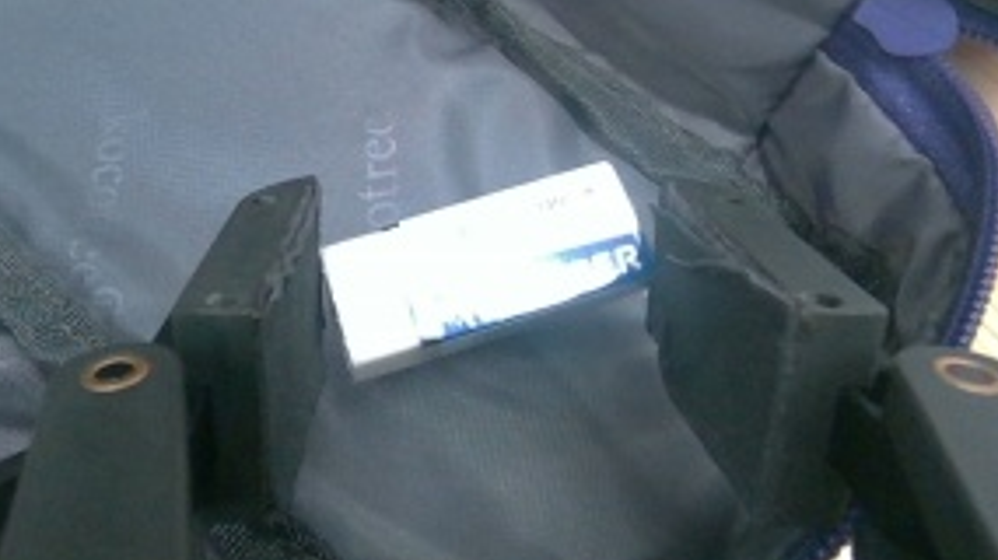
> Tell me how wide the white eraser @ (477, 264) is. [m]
0.017 metres
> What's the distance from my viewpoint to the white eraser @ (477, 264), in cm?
9.7 centimetres
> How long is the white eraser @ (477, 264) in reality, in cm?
4.1 centimetres
